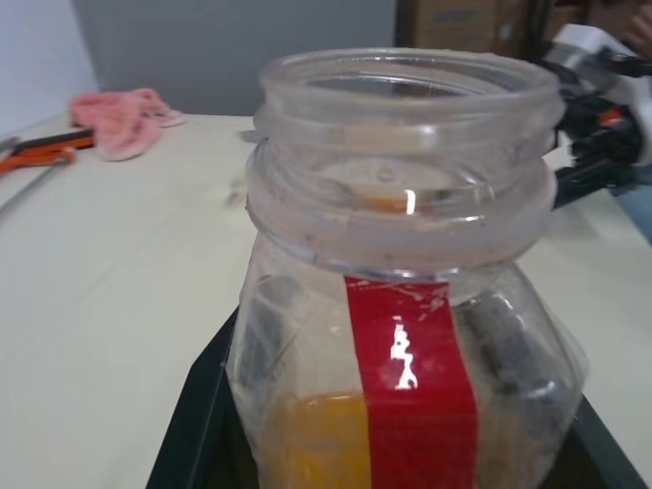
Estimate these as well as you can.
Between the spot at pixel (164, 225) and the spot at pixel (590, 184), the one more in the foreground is the spot at pixel (590, 184).
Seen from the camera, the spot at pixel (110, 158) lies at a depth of 51 centimetres.
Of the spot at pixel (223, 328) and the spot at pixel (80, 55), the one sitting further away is the spot at pixel (80, 55).
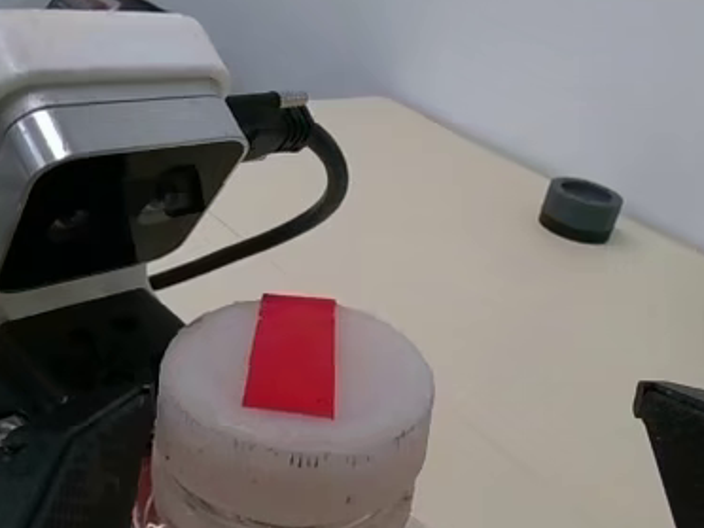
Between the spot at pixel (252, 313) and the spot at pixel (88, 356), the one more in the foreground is the spot at pixel (252, 313).
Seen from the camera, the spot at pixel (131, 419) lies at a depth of 9 centimetres.
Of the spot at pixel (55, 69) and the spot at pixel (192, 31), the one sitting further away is the spot at pixel (192, 31).
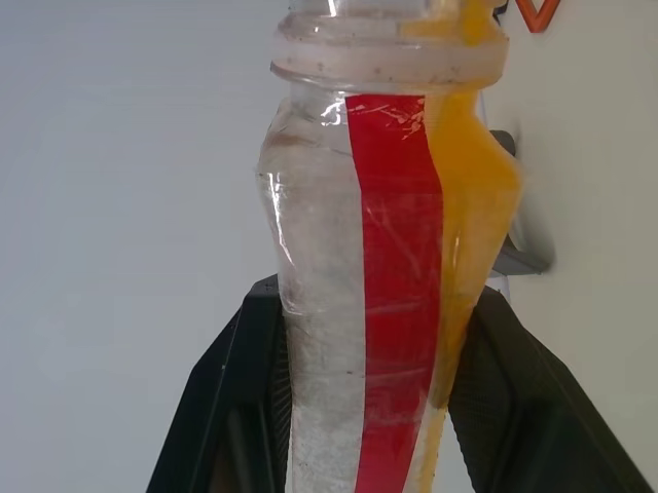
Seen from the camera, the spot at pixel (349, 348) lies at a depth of 7 centimetres.
